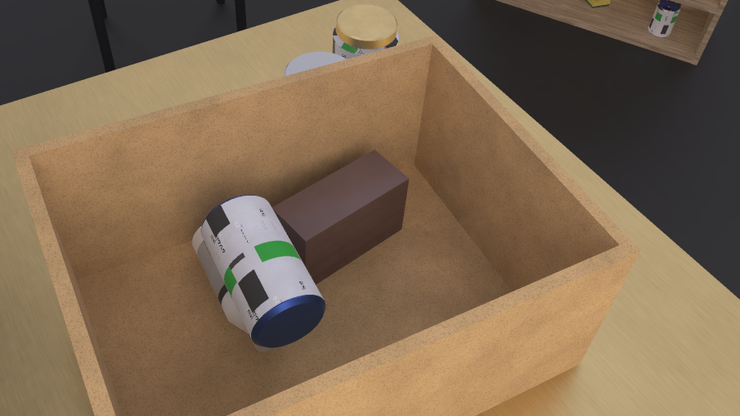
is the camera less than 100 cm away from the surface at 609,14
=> No.
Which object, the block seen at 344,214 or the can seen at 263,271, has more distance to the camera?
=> The block.
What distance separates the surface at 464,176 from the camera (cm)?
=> ~75.9 cm.
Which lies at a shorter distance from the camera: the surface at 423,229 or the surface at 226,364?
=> The surface at 226,364.
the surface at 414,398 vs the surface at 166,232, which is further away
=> The surface at 166,232.
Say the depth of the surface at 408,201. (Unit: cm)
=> ~81.8 cm.
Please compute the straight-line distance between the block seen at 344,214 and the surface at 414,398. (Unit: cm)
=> ~20.1 cm.
